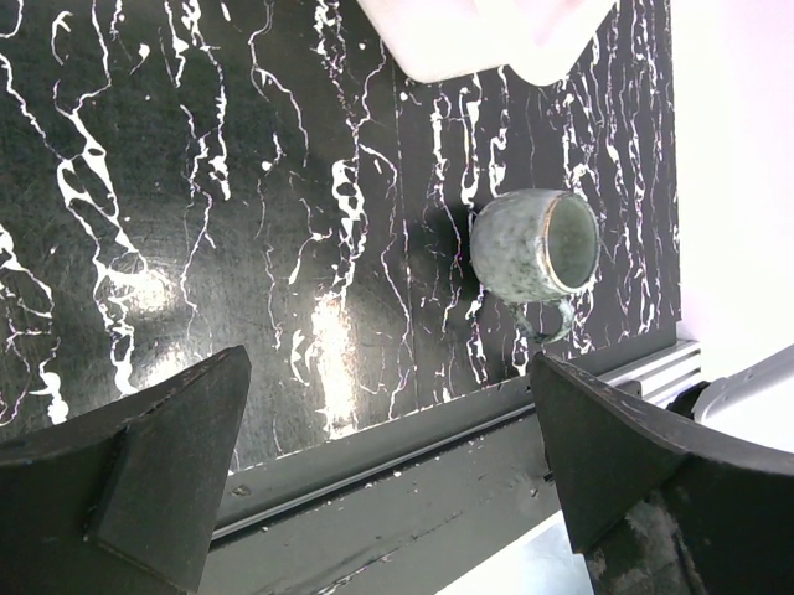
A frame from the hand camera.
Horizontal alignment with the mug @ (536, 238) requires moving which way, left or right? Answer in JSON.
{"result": "right"}
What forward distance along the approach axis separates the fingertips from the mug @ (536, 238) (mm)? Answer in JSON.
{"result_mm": 189}
